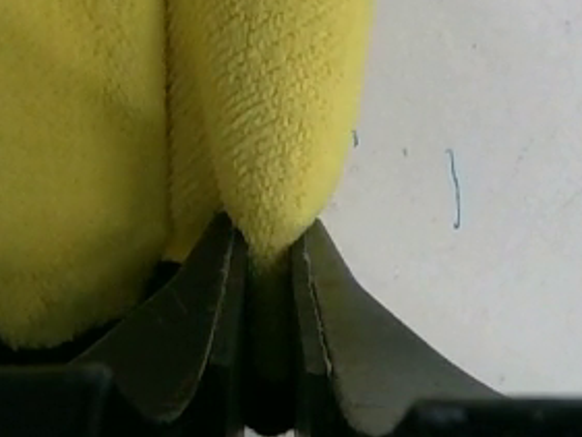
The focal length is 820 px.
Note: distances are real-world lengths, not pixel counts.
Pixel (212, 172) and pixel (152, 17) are 3.0 cm apart.
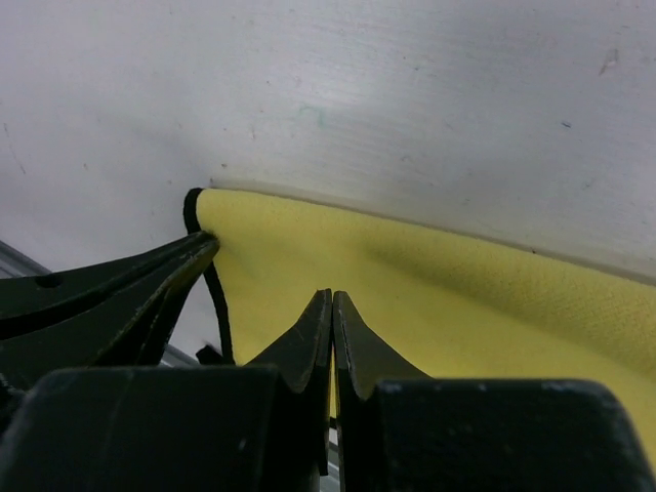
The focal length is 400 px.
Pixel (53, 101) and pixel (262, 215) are 18.2 cm apart.
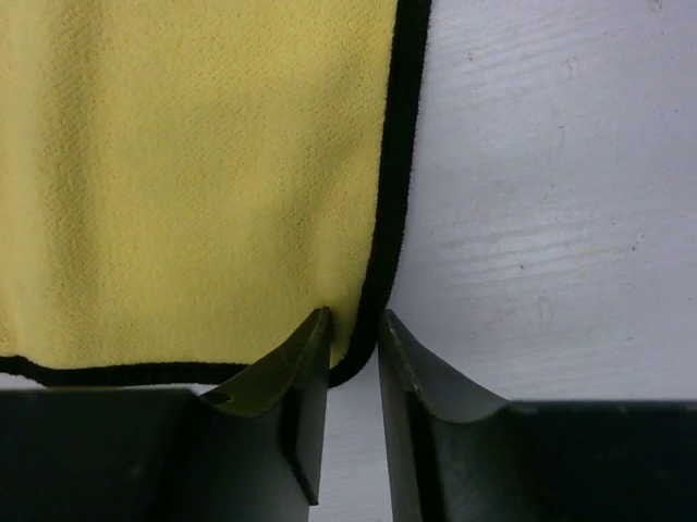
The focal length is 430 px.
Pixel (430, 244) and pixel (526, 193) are 3.4 cm apart.
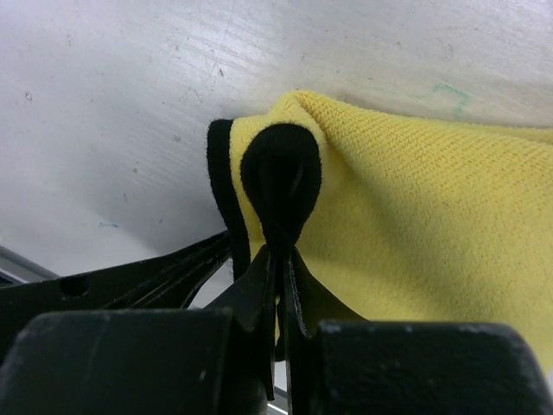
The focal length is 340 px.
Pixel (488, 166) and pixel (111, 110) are 16.3 cm apart.
